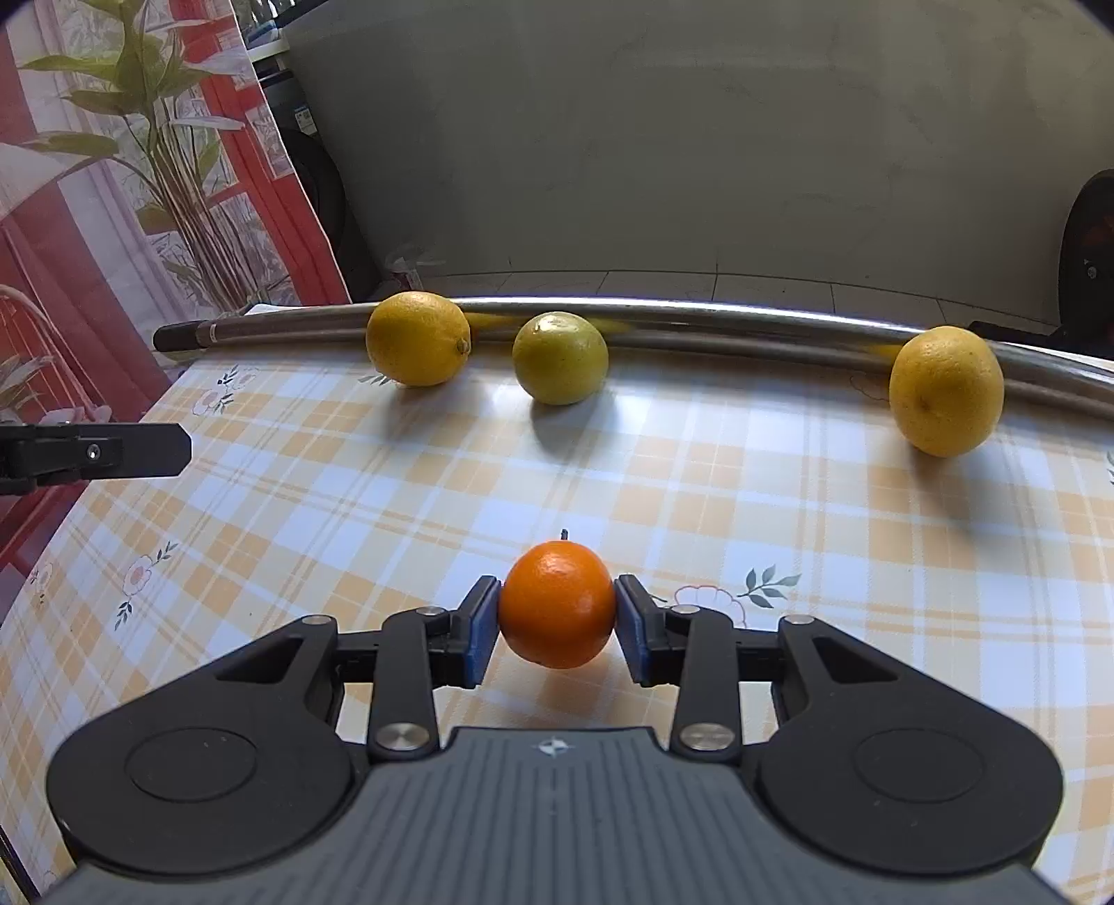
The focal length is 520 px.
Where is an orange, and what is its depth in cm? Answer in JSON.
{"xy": [558, 595], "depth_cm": 12.4}
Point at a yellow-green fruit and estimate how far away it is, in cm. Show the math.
Pixel: (558, 353)
Edge pixels: (512, 358), (608, 358)
Size in pixels = 608 − 512 = 96 px
Physical size ≈ 4.6 cm
Distance from the camera = focal length × physical size / size in pixels = 520 × 4.6 / 96 = 24.9 cm
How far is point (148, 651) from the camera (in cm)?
20.4
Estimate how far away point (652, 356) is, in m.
0.27
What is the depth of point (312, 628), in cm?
8.3
